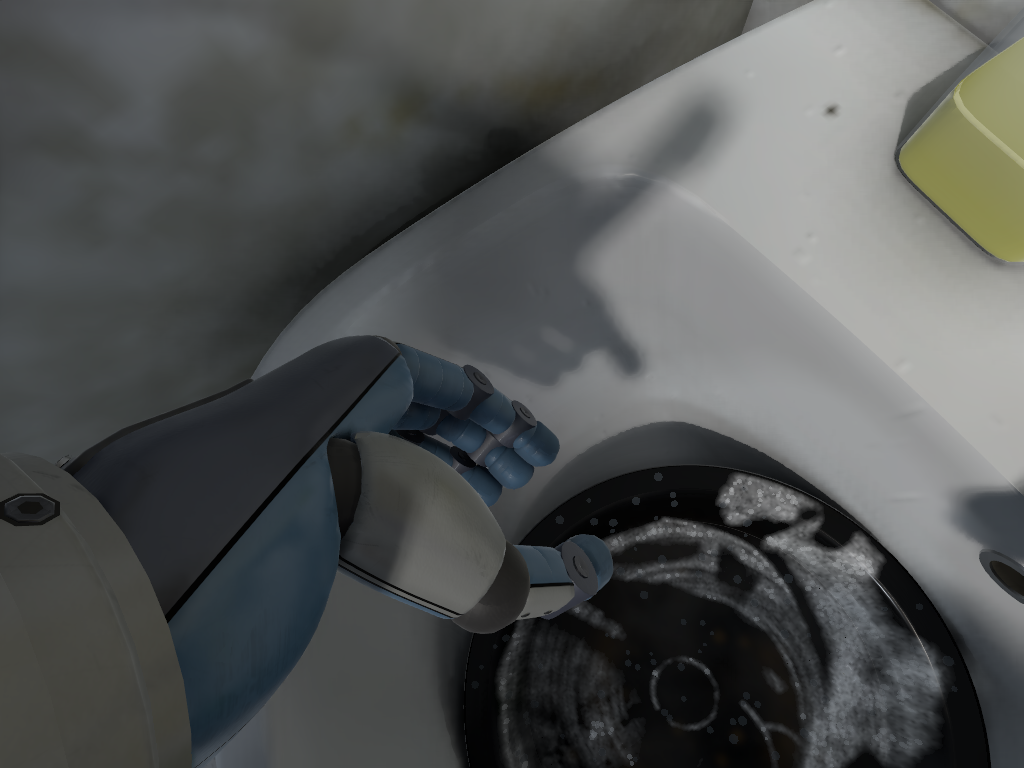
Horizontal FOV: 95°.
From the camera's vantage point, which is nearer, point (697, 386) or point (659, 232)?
point (659, 232)

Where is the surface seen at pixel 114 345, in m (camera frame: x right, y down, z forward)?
(-0.164, -0.016, 0.194)

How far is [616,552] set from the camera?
26.0 centimetres

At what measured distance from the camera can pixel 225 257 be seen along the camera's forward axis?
191 mm

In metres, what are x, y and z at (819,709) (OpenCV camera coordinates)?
(0.152, 0.161, 0.233)

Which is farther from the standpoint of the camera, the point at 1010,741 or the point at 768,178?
the point at 1010,741

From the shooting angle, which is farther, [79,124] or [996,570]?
[996,570]

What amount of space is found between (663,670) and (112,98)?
0.32 m

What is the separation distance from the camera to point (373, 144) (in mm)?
189

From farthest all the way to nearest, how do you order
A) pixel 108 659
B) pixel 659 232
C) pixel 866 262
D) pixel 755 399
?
pixel 755 399
pixel 659 232
pixel 866 262
pixel 108 659

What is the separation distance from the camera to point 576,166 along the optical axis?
201 millimetres

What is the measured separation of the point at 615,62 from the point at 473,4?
98 millimetres

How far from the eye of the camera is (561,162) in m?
0.20

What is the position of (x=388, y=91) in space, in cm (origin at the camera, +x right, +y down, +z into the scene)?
(-4.6, -10.8, 17.4)

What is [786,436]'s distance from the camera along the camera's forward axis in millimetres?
241

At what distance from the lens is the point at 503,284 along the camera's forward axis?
0.23m

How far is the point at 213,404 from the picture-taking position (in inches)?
2.95

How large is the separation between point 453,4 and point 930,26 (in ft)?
0.63

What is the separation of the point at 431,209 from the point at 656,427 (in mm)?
187

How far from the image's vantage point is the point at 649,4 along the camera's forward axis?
0.709ft

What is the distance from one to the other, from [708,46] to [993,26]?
0.418ft

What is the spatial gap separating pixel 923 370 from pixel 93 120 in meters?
0.27

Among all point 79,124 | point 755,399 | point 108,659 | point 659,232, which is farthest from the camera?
point 755,399
